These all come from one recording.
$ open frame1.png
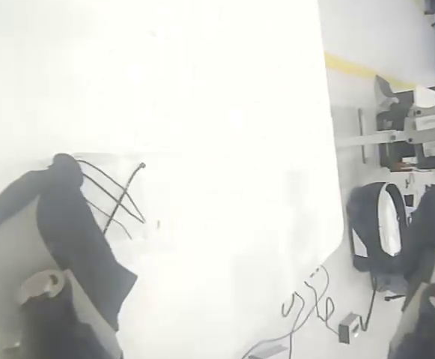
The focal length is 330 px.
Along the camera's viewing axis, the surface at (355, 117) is 2.75 metres out.
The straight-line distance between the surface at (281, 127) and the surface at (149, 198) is 0.30 metres.
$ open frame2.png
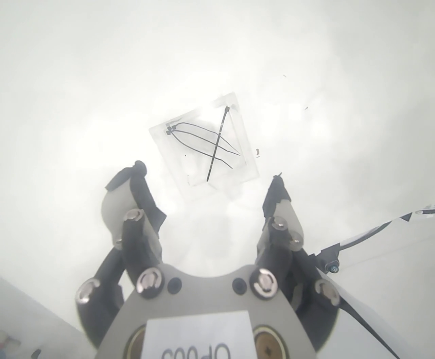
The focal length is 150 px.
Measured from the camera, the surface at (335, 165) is 0.21 metres away.
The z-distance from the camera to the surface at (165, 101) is 0.18 metres.
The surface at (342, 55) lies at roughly 0.17 metres from the camera.
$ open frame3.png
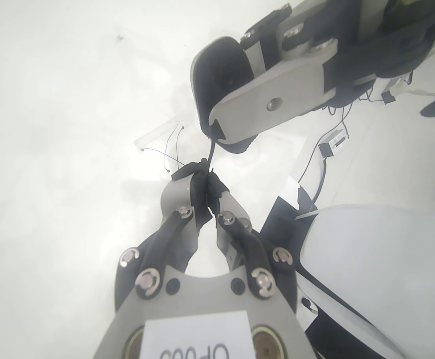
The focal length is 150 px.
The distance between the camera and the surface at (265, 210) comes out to 0.34 metres.
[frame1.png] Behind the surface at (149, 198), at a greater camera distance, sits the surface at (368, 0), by 2.76 metres.
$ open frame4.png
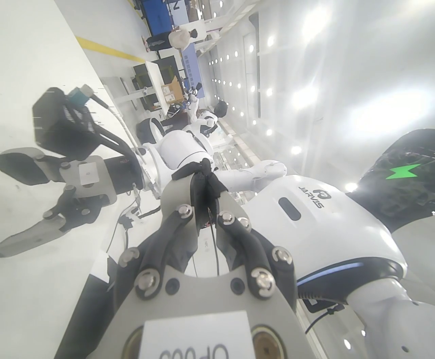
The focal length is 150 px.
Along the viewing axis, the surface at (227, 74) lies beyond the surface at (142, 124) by 4.38 metres.
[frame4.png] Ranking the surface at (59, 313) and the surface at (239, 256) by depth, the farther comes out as the surface at (59, 313).
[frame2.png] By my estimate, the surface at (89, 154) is 0.20 metres from the camera.
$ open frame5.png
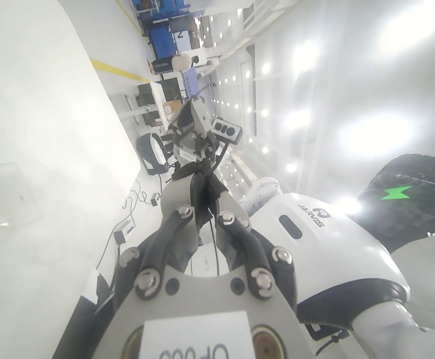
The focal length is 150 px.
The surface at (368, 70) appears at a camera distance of 2.65 metres.
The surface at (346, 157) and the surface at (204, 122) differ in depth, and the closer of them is the surface at (204, 122).
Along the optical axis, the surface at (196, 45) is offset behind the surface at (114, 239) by 4.46 metres.
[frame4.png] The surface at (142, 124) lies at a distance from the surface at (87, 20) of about 1.34 metres.
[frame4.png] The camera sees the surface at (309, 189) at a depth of 0.36 metres.
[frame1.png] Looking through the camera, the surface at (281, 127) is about 0.58 metres away.
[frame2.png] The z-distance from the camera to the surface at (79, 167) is 0.21 metres.
